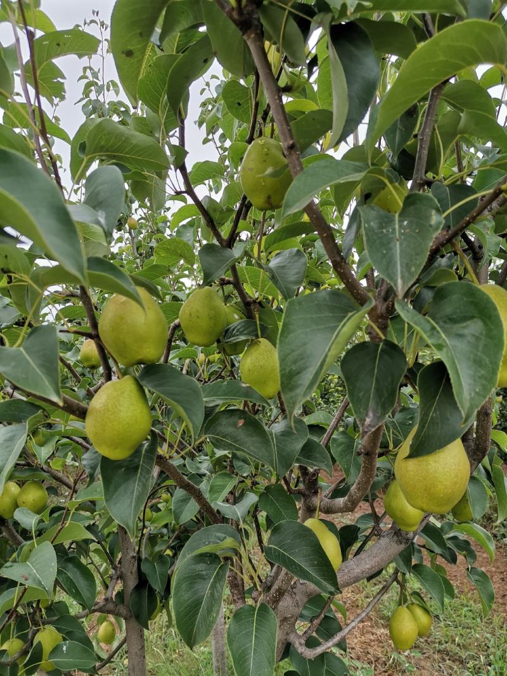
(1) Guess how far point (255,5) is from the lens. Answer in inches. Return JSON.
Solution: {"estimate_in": 21.9}
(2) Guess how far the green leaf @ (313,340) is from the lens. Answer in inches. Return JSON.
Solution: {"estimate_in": 19.9}
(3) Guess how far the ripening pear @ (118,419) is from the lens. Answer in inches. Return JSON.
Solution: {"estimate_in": 22.9}
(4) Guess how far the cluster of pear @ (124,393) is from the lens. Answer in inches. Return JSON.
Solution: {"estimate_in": 23.4}
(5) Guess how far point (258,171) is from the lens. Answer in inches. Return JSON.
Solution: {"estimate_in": 26.0}
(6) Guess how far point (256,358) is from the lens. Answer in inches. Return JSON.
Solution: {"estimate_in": 31.3}
